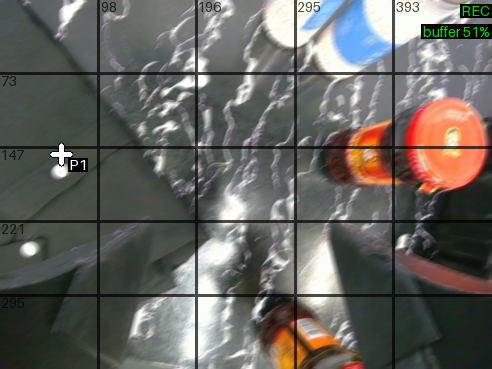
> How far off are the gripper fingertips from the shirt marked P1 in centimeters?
18.4 centimetres
